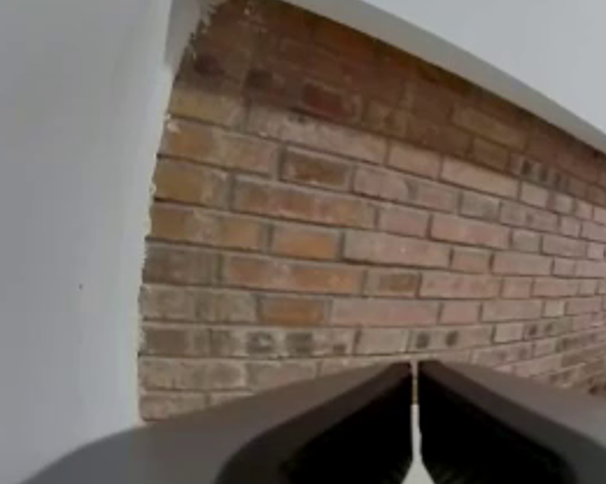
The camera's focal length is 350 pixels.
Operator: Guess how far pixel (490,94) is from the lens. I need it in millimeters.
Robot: 618
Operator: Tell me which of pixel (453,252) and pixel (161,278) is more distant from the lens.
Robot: pixel (453,252)
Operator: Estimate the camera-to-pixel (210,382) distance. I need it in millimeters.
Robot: 579
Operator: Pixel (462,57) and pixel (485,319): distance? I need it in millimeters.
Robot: 577
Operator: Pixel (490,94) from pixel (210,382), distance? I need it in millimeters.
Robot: 763
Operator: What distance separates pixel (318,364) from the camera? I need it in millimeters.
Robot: 626
